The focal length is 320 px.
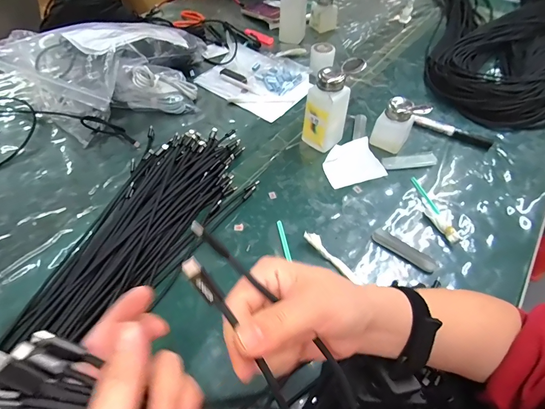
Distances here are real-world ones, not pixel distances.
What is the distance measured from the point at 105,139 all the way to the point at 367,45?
63.5 centimetres

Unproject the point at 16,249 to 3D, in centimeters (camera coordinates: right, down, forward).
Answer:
(-34.5, 6.1, 43.0)

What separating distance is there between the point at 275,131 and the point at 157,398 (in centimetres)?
47.4

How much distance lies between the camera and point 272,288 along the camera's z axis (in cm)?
19.2

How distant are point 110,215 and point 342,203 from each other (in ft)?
1.099

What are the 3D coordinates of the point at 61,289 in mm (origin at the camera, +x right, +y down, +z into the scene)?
(-247, 100, 373)

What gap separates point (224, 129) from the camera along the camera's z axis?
589mm

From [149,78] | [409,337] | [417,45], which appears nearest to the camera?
[409,337]

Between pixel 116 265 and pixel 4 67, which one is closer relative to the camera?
pixel 116 265

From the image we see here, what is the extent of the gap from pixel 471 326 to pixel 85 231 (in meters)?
0.471

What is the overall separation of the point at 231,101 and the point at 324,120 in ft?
0.751

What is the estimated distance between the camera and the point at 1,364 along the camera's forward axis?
0.472 feet

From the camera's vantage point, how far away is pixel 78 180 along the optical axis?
0.497 m

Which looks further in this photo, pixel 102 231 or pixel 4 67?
pixel 4 67

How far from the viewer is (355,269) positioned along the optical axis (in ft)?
1.344

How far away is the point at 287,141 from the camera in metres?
0.554

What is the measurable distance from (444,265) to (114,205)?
18.19 inches

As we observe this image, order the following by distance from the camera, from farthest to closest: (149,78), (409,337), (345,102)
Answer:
1. (149,78)
2. (345,102)
3. (409,337)

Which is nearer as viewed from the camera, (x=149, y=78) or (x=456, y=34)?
(x=149, y=78)

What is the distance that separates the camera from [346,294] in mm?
195

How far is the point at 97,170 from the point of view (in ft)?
1.685

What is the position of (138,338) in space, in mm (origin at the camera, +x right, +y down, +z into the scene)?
(-70, 70, 167)

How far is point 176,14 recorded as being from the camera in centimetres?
90.6
